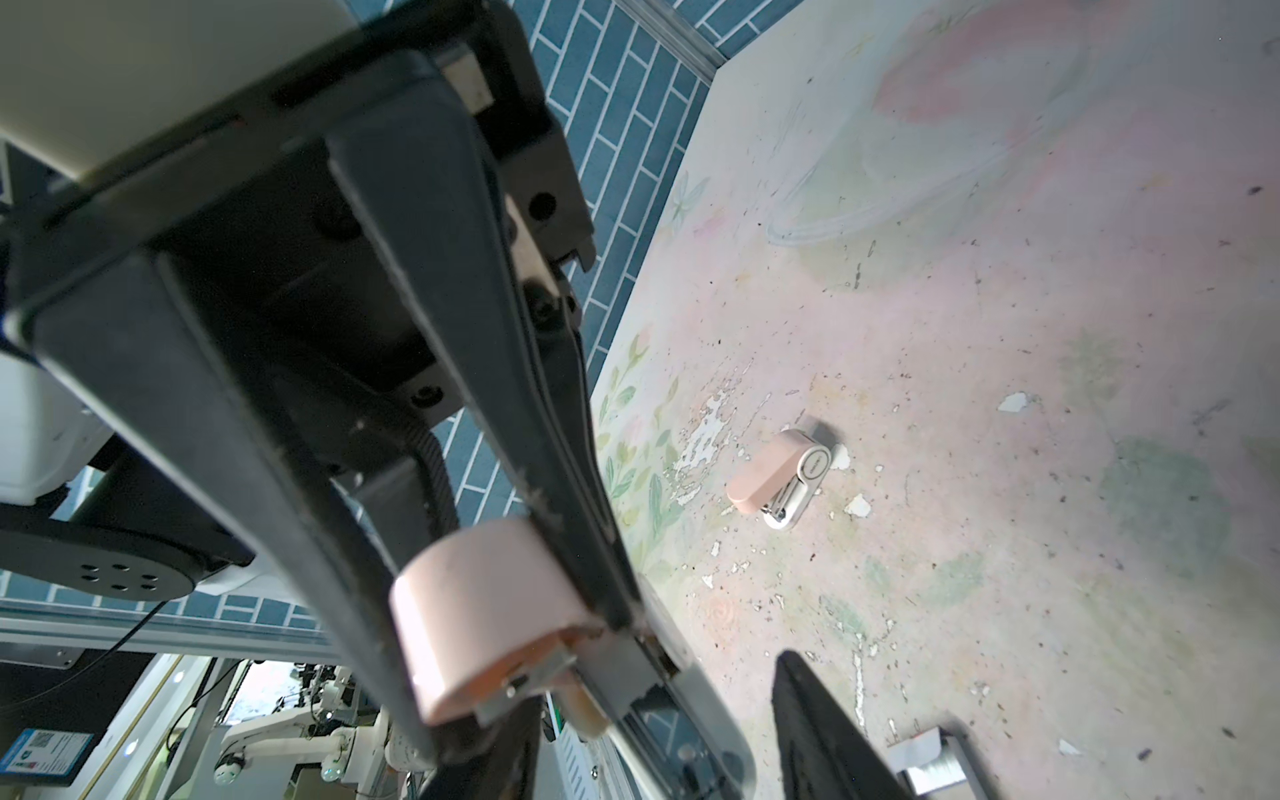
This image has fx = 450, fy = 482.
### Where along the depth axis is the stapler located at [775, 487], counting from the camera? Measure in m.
Around 0.296 m

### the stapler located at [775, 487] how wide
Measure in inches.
Around 1.9 in

